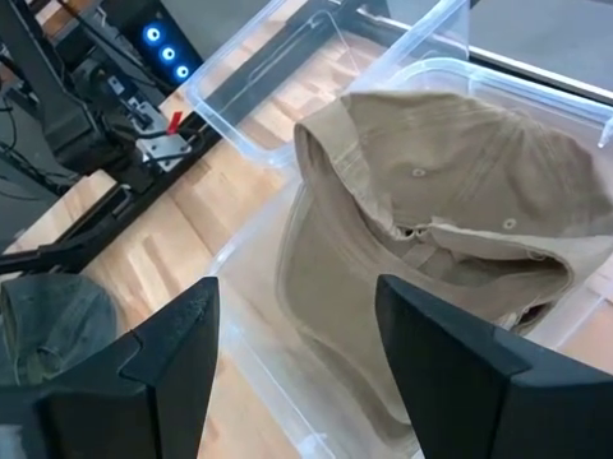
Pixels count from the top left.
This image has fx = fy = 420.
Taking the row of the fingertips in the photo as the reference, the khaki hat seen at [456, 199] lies above it.
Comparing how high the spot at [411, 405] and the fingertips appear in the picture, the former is lower.
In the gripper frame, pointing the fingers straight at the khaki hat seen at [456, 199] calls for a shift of 0.125m right and 0.030m down.
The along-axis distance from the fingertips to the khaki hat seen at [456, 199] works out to 0.190m.
